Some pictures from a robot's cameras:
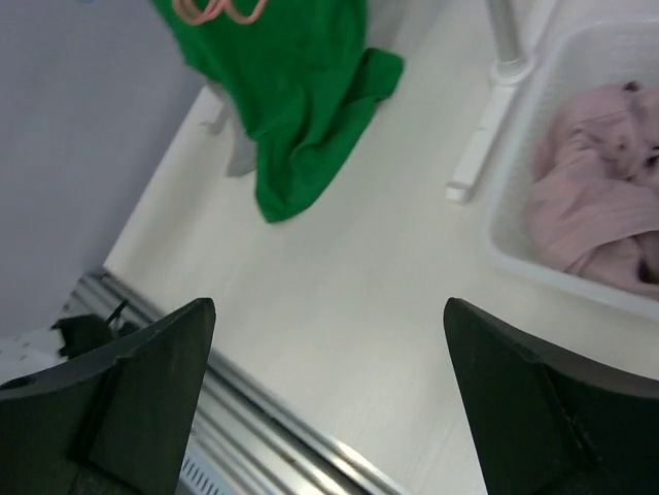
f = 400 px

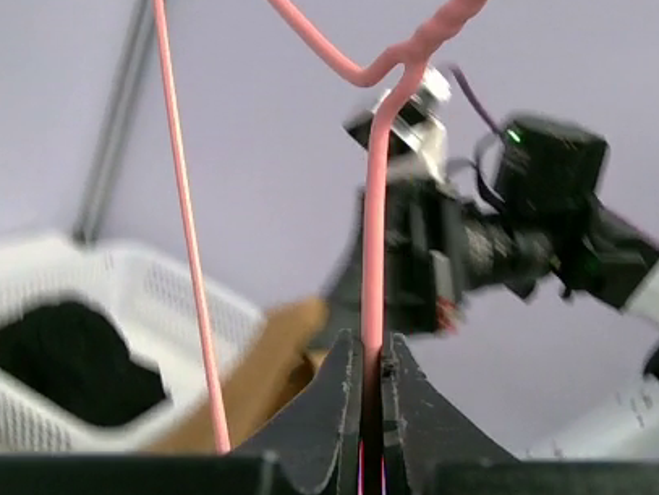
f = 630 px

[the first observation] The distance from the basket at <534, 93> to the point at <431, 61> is ten inches.
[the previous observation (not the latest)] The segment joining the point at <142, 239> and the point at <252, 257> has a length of eleven inches.
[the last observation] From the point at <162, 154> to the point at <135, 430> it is twenty-three inches.
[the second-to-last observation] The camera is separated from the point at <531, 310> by sixteen inches.
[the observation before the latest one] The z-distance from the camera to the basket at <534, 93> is fifteen inches.
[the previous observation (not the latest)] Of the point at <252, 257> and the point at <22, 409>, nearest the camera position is the point at <22, 409>.
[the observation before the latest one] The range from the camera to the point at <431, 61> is twenty-three inches.
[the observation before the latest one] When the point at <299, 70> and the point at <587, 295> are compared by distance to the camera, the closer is the point at <587, 295>.
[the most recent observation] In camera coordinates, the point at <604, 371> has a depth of thirty-three inches.
